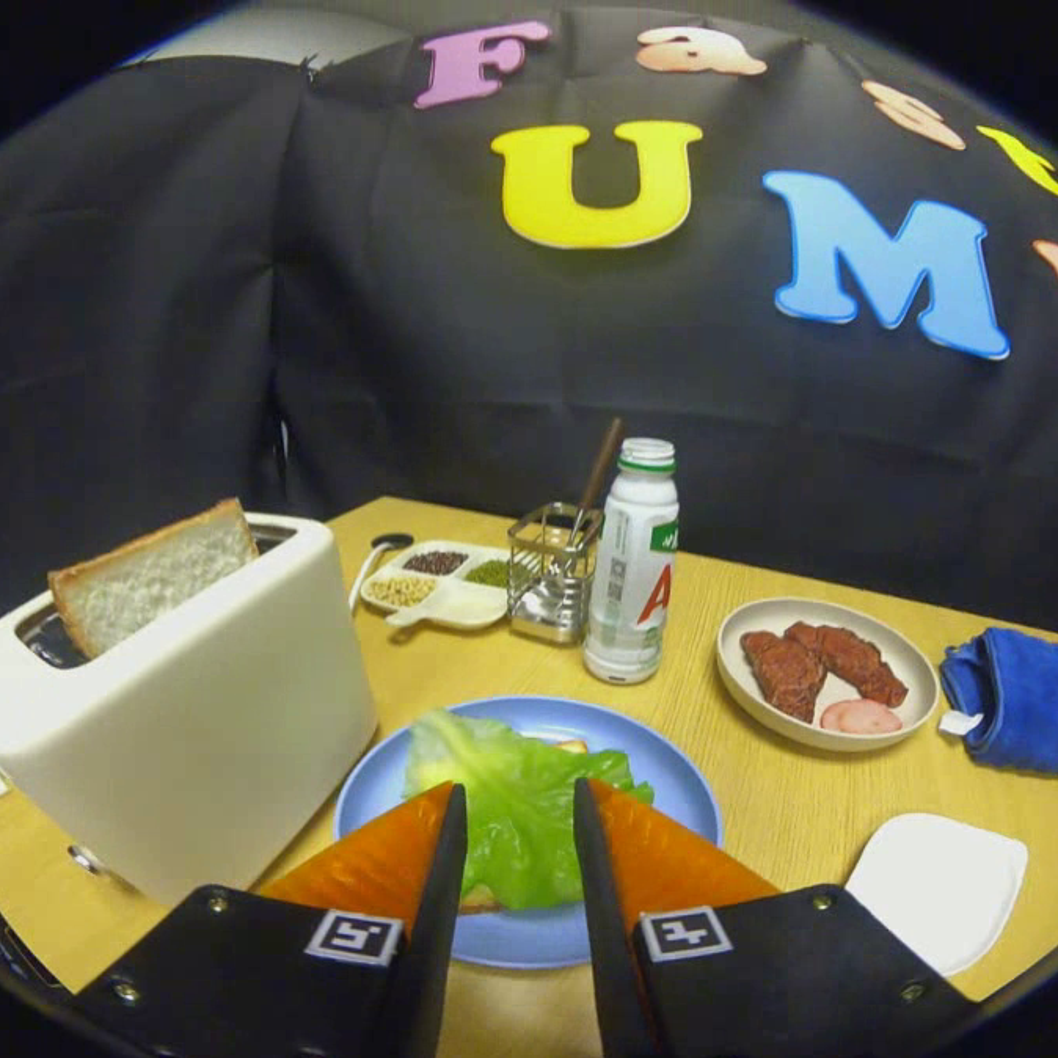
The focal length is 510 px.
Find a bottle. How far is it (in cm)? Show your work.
Location: (631, 565)
Endpoints: (597, 555), (673, 566)
Size in pixels = sqrt((673 - 597)**2 + (566 - 555)**2) = 77 px
Real size ~ 5.8 cm
Depth = focal length * real size / size in pixels = 510 * 5.8 / 77 = 38.4 cm
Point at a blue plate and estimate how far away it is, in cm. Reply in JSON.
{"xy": [677, 784], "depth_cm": 27.0}
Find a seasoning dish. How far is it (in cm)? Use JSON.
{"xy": [435, 583], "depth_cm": 56.6}
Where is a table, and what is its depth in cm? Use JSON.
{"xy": [793, 815], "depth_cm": 26.2}
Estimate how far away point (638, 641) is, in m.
0.40
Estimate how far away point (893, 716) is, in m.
0.31
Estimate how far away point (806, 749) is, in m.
0.32
